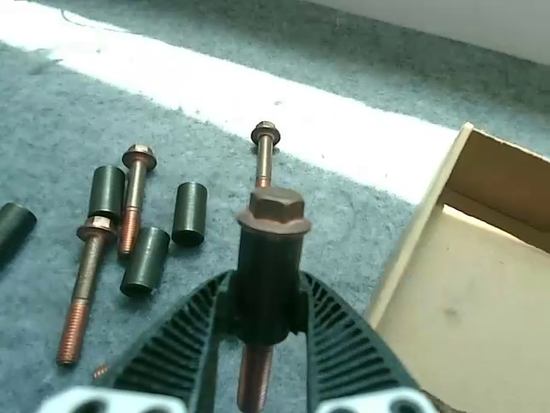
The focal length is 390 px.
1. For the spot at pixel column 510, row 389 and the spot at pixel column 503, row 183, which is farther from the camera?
It's the spot at pixel column 503, row 183.
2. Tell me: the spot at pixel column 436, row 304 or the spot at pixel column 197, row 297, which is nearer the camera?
Should be the spot at pixel column 197, row 297.
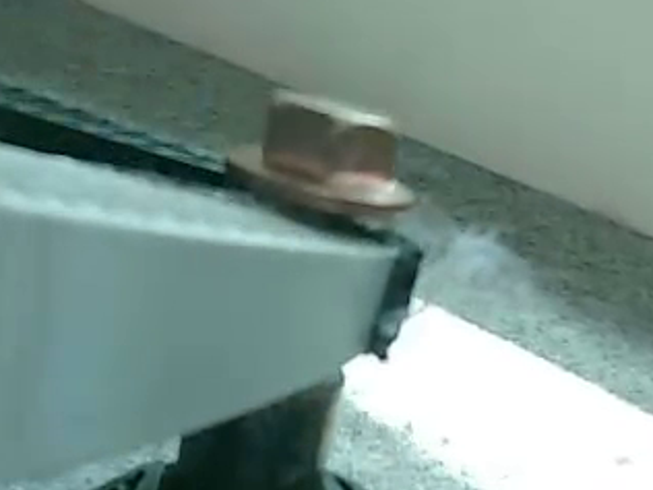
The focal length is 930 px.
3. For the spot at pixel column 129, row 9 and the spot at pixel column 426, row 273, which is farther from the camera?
It's the spot at pixel column 129, row 9.
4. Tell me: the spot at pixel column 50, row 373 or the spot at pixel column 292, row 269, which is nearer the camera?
Should be the spot at pixel column 50, row 373.
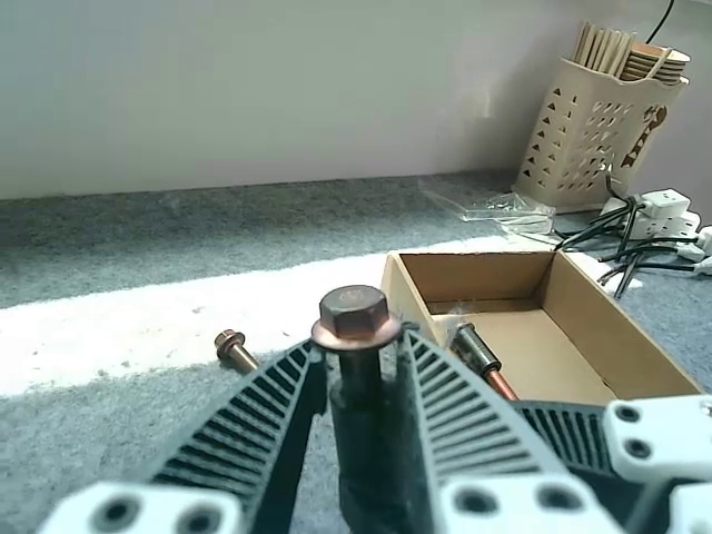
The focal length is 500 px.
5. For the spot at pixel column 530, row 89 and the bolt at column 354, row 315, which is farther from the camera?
It's the spot at pixel column 530, row 89.
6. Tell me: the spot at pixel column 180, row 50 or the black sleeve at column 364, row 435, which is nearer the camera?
Should be the black sleeve at column 364, row 435.
